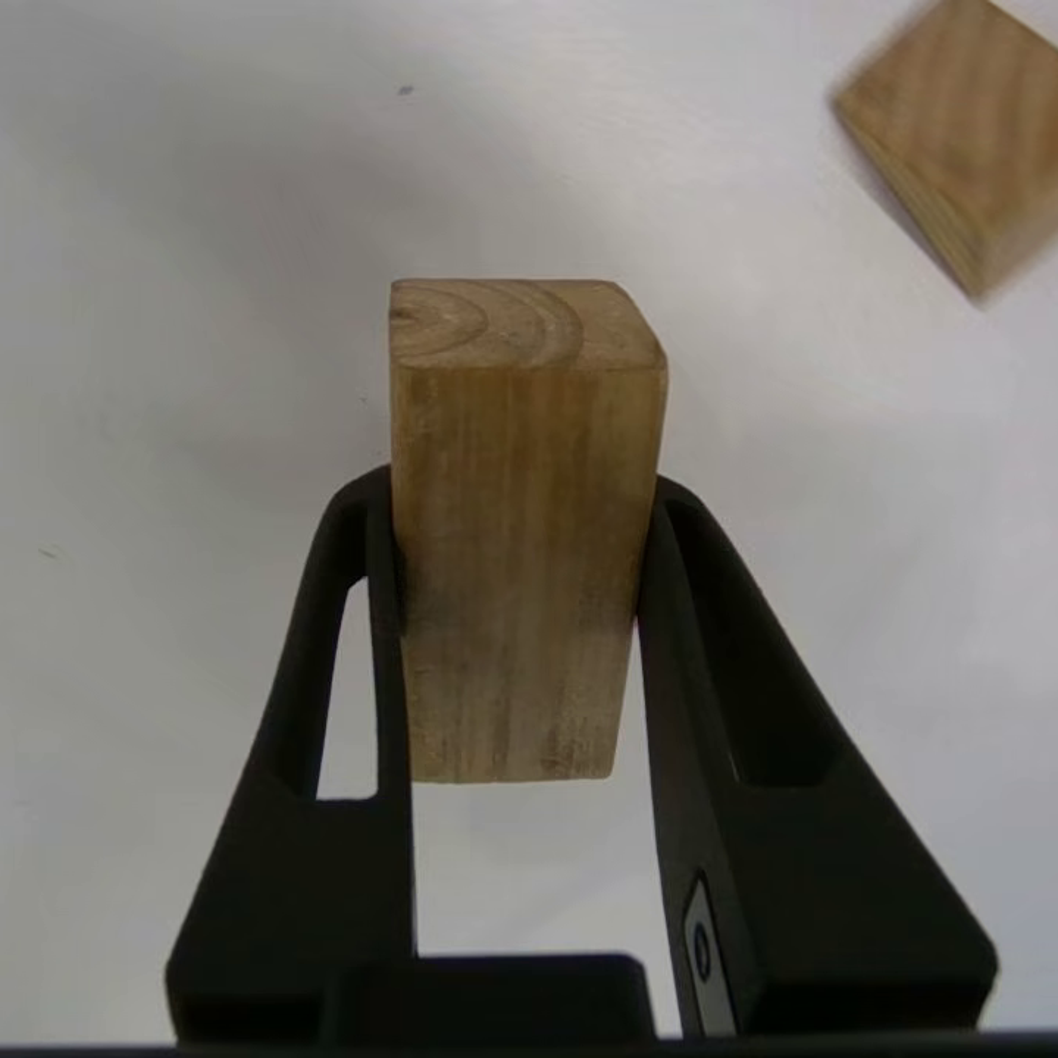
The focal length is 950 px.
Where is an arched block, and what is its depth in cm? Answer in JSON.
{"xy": [525, 531], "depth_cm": 10.7}
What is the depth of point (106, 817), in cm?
21.3
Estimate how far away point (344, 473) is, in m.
0.18
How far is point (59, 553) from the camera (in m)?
0.18
